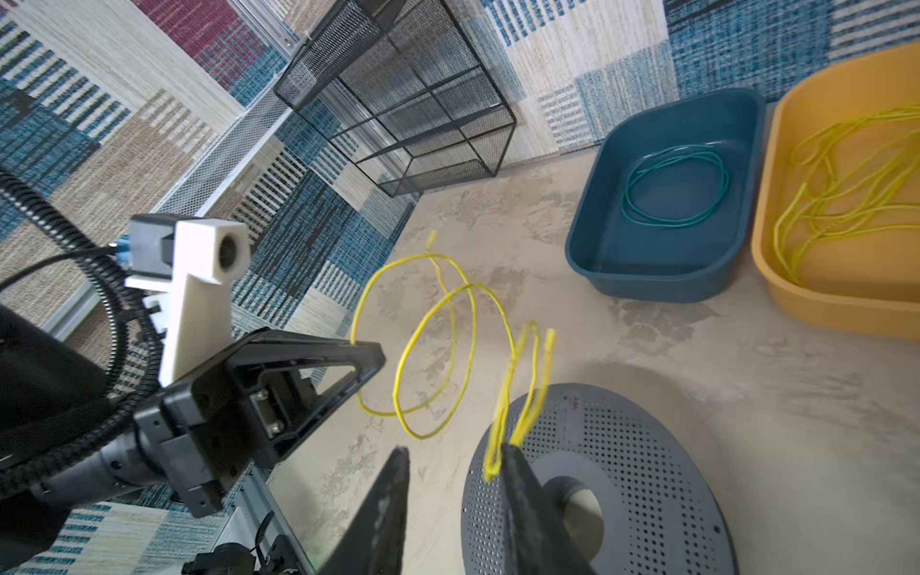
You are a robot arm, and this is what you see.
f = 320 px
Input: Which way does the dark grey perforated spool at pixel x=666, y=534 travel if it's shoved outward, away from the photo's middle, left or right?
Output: right
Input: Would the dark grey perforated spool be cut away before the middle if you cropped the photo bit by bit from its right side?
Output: yes
